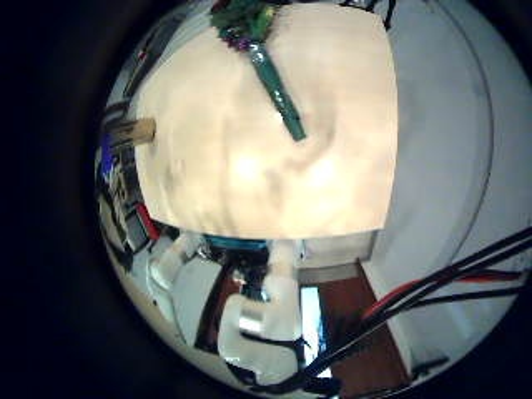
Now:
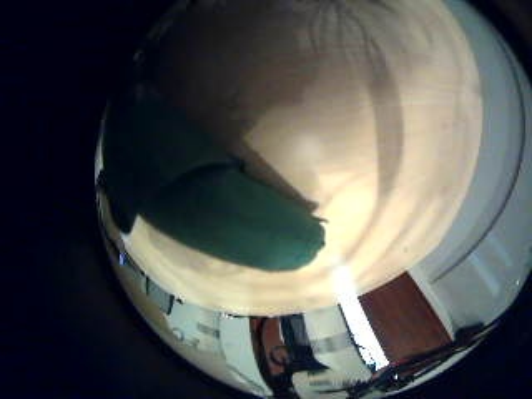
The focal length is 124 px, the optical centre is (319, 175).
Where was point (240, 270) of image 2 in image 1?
[283, 151]
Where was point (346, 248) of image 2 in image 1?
[313, 154]
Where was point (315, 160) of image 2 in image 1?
[311, 128]
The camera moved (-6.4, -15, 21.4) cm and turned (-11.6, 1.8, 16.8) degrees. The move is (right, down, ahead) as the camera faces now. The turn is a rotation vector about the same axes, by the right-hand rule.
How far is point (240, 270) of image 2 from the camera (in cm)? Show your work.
In image 1: (283, 151)
Lens distortion: too large to triangulate
Depth by eye ≈ 6.1 cm
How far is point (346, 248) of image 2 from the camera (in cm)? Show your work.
In image 1: (313, 154)
Lens distortion: too large to triangulate
Depth by eye ≈ 7.2 cm
